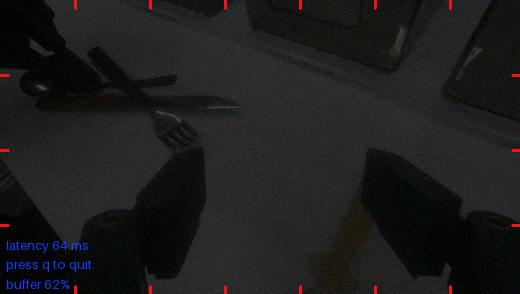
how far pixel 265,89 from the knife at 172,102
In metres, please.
About 0.080 meters
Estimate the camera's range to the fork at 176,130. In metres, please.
About 0.216 meters
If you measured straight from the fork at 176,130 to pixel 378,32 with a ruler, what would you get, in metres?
About 0.170 meters
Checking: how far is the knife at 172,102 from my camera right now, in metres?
About 0.227 meters
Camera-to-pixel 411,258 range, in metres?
About 0.074 meters
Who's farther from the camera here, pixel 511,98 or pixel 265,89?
Pixel 265,89
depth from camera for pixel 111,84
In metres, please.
About 0.252 meters
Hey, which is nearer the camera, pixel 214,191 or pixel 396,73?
Pixel 214,191
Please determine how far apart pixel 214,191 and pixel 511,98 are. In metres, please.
About 0.198 meters
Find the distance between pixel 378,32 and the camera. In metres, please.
About 0.190 meters
